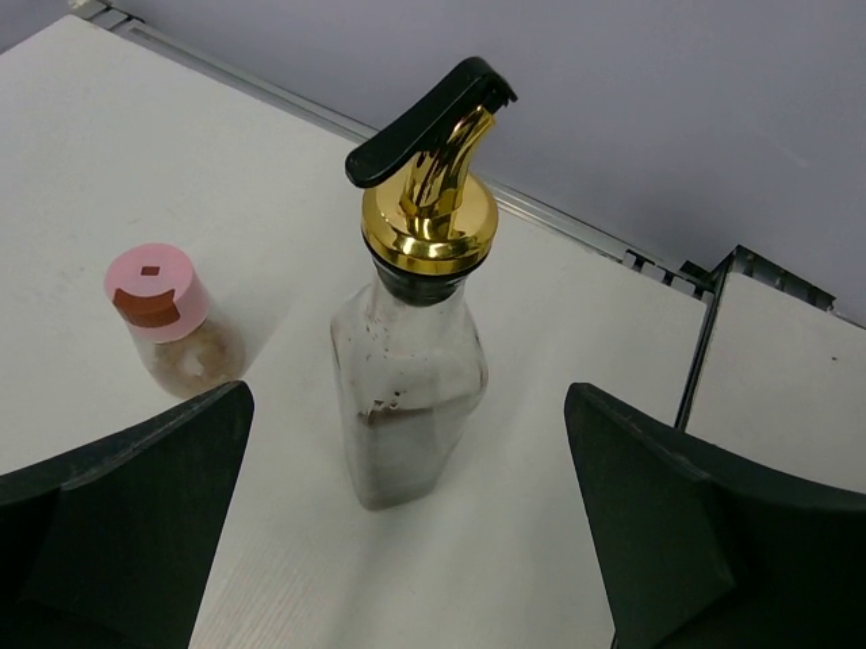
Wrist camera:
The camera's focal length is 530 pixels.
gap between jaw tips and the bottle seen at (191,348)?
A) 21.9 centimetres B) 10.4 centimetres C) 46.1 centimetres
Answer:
A
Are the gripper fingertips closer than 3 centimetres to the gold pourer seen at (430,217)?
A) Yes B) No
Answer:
B
